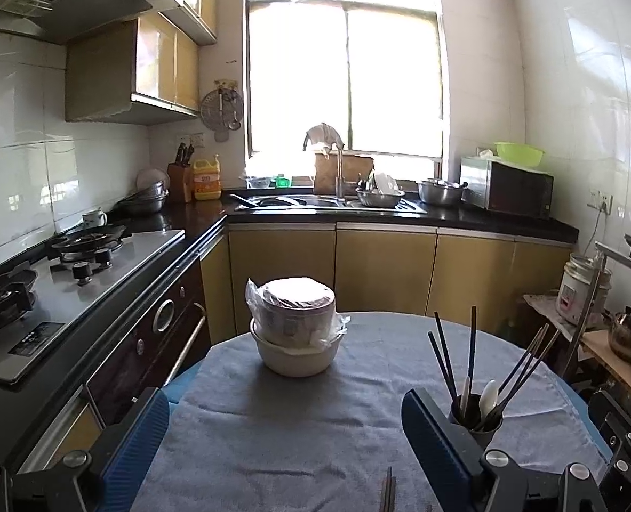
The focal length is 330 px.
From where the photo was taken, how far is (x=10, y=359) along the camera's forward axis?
0.965 feet

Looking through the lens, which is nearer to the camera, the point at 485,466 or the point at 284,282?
the point at 485,466

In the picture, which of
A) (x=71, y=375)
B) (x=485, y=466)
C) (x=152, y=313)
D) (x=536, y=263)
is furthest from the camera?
(x=536, y=263)

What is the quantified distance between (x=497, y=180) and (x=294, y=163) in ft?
3.56

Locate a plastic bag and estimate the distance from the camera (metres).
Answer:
(297,328), 0.546 metres

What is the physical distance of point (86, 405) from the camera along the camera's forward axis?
0.34 m

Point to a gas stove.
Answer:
(33, 300)

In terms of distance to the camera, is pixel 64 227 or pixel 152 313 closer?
pixel 152 313

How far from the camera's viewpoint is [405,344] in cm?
70.4

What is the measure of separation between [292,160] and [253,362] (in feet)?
4.58

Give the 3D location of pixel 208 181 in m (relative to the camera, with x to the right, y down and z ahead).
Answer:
(-0.556, -0.411, 1.656)

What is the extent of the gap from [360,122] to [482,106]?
2.559ft

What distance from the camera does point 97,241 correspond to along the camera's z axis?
703mm

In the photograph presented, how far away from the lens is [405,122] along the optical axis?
175.1cm

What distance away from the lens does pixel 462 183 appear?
168.4cm

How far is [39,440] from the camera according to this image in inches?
8.91

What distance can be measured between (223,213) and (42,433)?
1084 mm

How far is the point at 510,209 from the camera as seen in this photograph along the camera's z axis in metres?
1.43

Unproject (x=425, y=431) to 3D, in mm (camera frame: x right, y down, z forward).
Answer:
(37, 54, 90)
